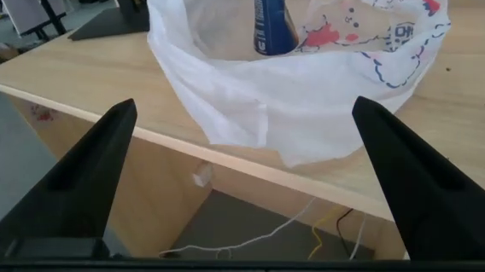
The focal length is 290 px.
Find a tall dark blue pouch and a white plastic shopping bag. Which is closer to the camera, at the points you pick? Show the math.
Tall dark blue pouch: pixel (271, 8), depth ≈ 30.3 cm
White plastic shopping bag: pixel (296, 111), depth ≈ 23.3 cm
Comparison: 23.3 < 30.3
Closer: white plastic shopping bag
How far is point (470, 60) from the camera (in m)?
0.305
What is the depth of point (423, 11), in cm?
28.4
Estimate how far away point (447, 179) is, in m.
0.080
